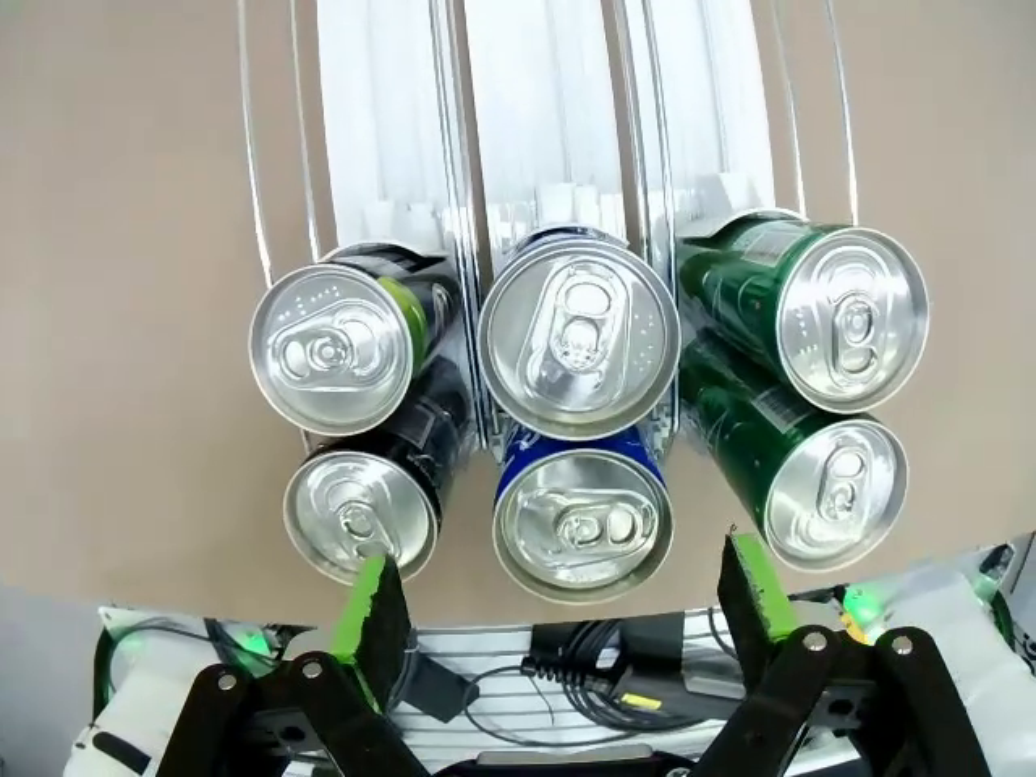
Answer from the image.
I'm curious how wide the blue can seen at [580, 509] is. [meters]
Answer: 0.050
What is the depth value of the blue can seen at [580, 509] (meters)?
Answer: 0.158
